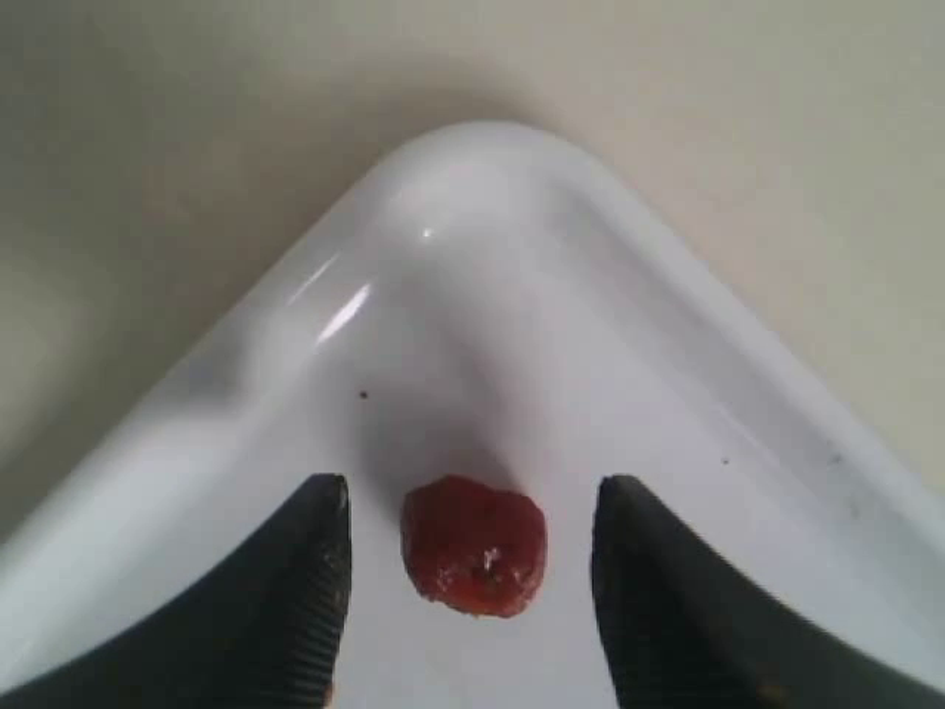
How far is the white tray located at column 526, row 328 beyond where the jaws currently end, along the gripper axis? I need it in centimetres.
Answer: 3.1 centimetres.
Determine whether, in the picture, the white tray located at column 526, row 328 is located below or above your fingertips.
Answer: Above.
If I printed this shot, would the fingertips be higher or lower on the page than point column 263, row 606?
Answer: Higher.
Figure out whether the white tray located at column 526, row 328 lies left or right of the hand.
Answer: Right.
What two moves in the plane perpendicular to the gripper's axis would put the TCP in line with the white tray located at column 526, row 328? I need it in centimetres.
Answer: Right: 1.2 centimetres / up: 2.2 centimetres.
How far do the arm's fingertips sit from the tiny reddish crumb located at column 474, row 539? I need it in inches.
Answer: 0.3 inches.
